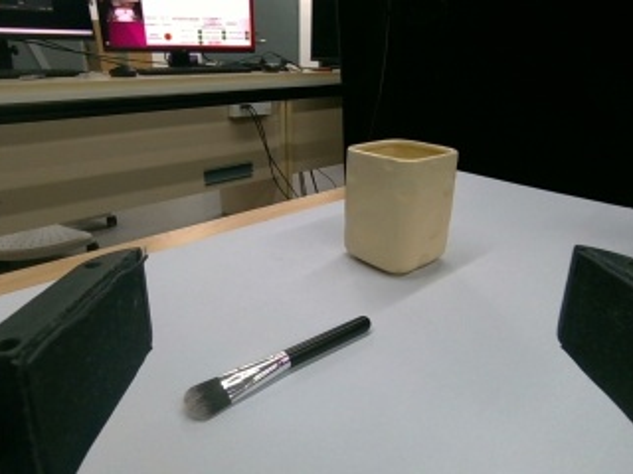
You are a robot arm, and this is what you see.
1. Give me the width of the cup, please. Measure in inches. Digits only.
4
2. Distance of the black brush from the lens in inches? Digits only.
10
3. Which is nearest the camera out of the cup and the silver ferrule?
silver ferrule
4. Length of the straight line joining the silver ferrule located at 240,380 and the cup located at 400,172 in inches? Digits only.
8
